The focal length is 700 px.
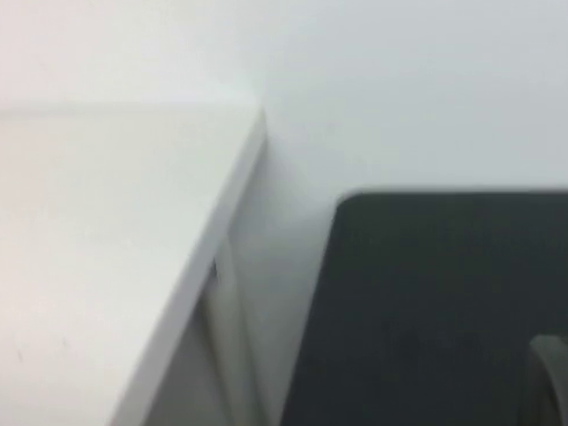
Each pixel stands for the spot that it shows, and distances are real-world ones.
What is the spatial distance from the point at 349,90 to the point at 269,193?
139 millimetres

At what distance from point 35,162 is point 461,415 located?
44.5cm

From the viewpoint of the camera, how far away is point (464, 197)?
2.203 feet

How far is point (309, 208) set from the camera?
71.2cm

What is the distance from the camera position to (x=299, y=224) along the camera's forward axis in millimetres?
724

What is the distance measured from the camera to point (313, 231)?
28.59 inches

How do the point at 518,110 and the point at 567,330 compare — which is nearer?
the point at 567,330

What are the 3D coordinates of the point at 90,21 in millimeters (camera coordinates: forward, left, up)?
(645, 175, 174)

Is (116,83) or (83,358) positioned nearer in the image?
(83,358)

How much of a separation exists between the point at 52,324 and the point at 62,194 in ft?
0.574

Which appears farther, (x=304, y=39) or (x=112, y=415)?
(x=304, y=39)

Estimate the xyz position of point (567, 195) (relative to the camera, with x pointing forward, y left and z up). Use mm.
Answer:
(654, -266, 16)

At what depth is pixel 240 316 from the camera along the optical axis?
2.400 feet

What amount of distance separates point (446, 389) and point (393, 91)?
11.21 inches

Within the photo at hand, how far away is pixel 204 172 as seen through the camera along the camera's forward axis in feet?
1.997

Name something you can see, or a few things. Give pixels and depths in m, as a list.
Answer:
- white cabinet (66, 271): 0.505 m

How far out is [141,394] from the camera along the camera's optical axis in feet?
1.401

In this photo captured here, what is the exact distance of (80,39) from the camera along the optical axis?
25.86 inches
